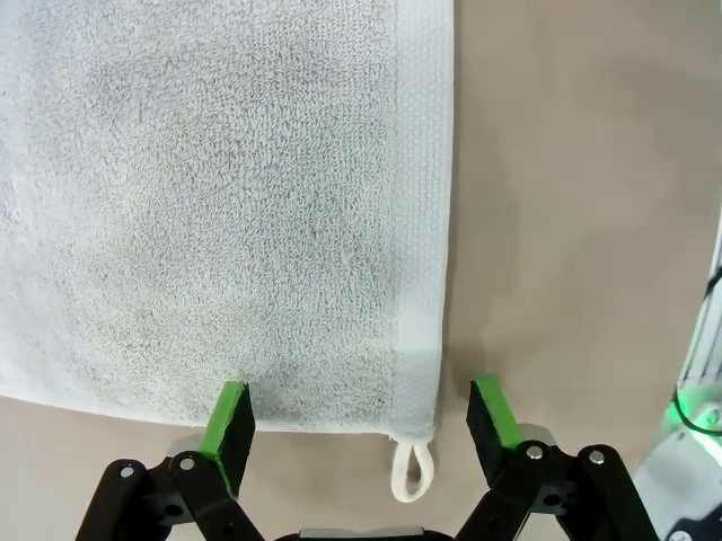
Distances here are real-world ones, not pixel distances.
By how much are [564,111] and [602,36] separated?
33mm

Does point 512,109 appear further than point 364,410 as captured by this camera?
No

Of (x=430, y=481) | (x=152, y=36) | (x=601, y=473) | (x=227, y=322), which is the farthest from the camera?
(x=430, y=481)

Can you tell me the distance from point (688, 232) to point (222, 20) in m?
0.186

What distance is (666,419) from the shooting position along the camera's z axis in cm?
32.1

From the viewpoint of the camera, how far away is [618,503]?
70mm

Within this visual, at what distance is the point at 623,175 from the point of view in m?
0.119

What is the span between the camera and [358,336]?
0.142 meters

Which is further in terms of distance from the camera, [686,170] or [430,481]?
[430,481]

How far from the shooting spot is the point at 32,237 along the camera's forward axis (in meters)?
0.132

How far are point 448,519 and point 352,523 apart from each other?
48 mm

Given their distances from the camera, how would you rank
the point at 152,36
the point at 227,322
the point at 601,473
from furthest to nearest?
the point at 227,322, the point at 152,36, the point at 601,473

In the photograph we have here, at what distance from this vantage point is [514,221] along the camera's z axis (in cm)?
12.7

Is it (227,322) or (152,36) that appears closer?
(152,36)

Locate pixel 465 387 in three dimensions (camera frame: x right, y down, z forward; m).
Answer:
(0.040, 0.041, 0.149)

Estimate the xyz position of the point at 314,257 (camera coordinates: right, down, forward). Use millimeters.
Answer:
(-15, -7, 133)

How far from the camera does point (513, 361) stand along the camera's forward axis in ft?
0.475

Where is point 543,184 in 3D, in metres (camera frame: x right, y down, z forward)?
(0.060, -0.031, 0.122)

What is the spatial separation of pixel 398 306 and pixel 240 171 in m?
0.068

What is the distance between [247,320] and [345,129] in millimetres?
73

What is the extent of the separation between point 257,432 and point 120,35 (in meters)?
0.162

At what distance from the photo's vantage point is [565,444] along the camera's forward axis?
0.160m

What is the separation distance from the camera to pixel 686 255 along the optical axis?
0.128 meters
